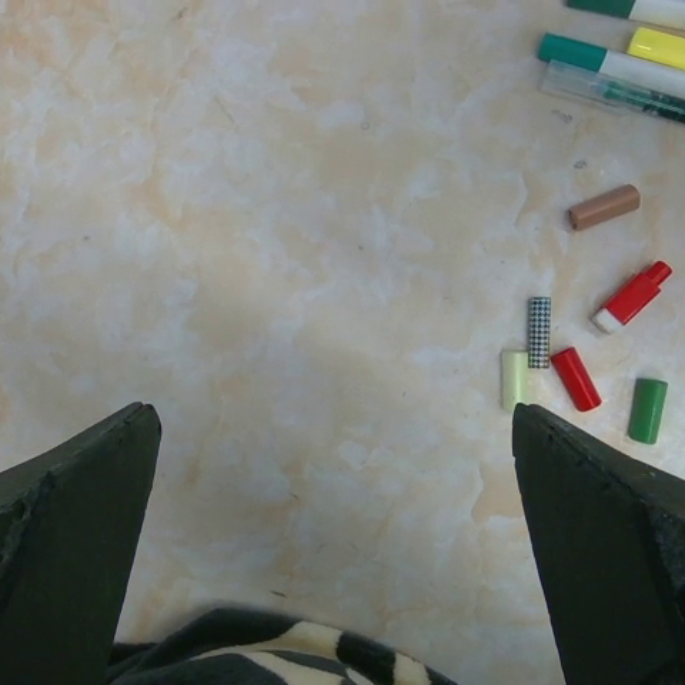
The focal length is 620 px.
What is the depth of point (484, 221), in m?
0.311
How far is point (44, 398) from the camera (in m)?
0.364
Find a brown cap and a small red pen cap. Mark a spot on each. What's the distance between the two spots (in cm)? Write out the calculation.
Brown cap: at (618, 200), depth ≈ 29.0 cm
Small red pen cap: at (568, 364), depth ≈ 29.9 cm
Difference across the image ≈ 8.0 cm
Depth difference = 29.9 - 29.0 = 0.9 cm
Straight-line distance = √(difference across the image² + depth difference²) = √(8.0² + 0.9²) = 8.1 cm
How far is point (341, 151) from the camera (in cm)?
32.5
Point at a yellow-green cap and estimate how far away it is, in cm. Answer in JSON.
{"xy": [657, 46], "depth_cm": 28.4}
